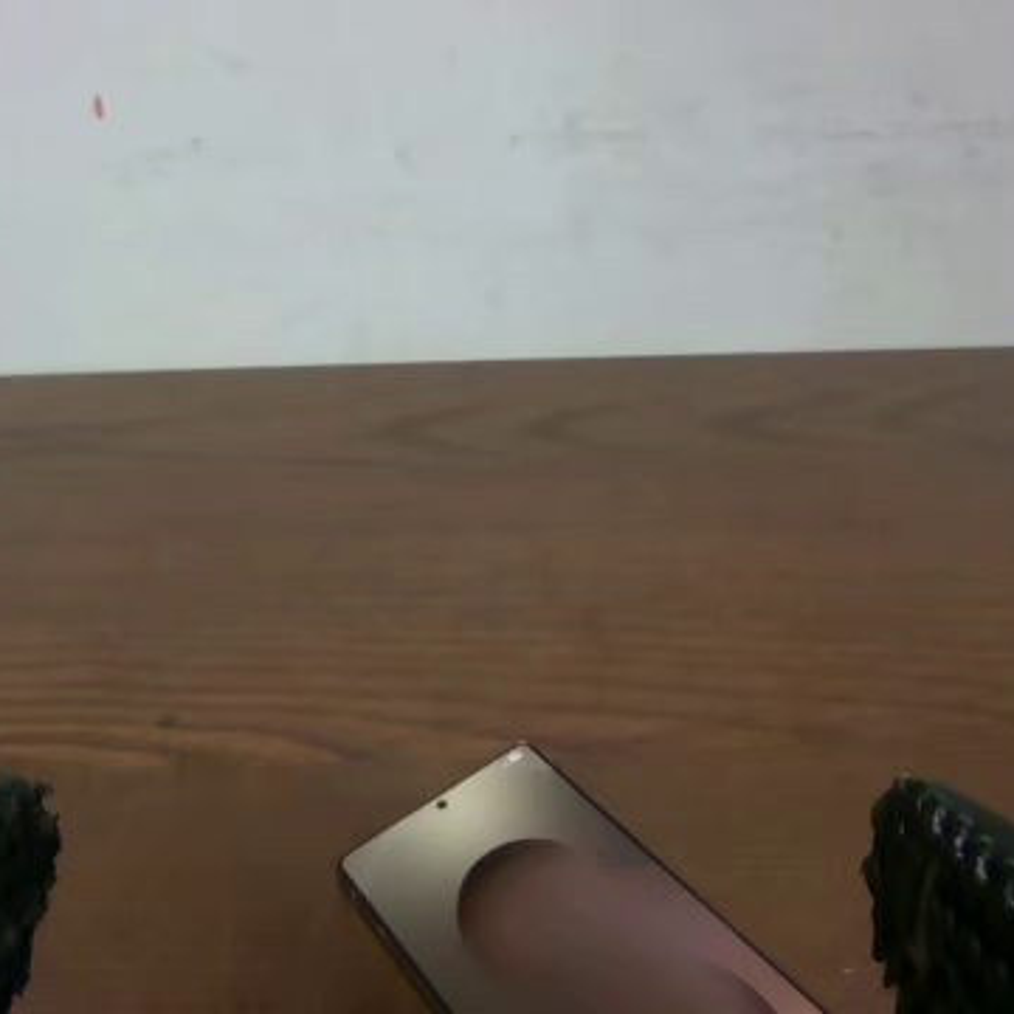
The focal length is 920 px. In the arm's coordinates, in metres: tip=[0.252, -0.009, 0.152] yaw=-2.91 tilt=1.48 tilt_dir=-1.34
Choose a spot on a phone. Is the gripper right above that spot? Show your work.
Phone: pixel (533, 916)
Where the gripper would land: below the picture
Offset right in the picture ≈ 0.015 m
Offset up in the picture ≈ 0.096 m
Picture right, in the arm's axes = (cos(yaw), sin(yaw)) = (cos(-2.91), sin(-2.91)) = (-0.973, -0.230)
Picture up, in the arm's axes = (-sin(yaw), cos(yaw)) = (0.230, -0.973)
Move = offset right * picture right + offset up * picture up = 0.015 * (-0.973, -0.230) + 0.096 * (0.230, -0.973) = (0.007, -0.097) m
Goal = tip + move = (0.252, -0.009) + (0.007, -0.097) = (0.259, -0.106) m
Length of the move = sqrt(0.007^2 + (-0.097)^2) = 0.097 m
Lined up (within 0.02 m)? 0.097 >= 0.02, so no
